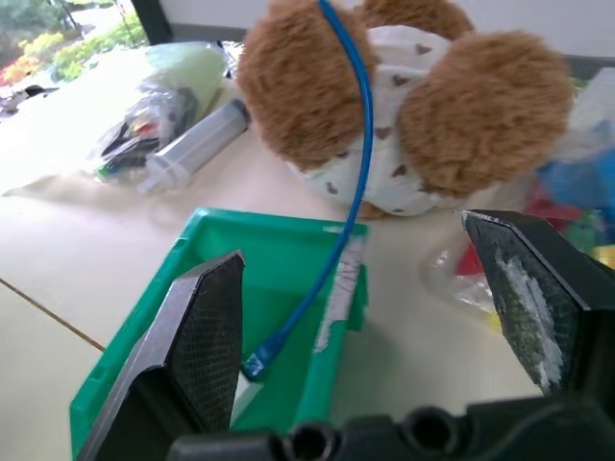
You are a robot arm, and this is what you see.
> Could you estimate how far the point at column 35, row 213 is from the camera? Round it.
46 cm
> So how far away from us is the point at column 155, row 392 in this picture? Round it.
6 cm
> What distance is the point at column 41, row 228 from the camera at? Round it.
45 cm
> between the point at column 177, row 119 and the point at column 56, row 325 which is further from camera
the point at column 177, row 119
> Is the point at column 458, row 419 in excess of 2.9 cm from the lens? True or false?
true
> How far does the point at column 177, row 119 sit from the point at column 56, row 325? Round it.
28 cm
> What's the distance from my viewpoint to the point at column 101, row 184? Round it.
47 cm
